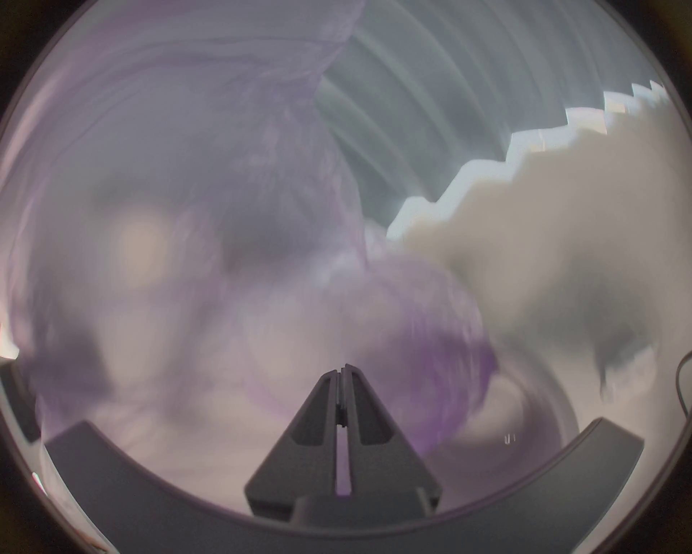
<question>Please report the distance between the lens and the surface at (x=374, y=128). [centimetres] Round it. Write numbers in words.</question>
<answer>Thirty-three centimetres.</answer>
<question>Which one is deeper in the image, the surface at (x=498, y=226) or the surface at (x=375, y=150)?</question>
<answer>The surface at (x=375, y=150).</answer>
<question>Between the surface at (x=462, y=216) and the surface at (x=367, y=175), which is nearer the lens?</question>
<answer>The surface at (x=462, y=216).</answer>
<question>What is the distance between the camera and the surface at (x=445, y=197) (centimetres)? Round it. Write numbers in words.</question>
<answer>Forty-seven centimetres.</answer>
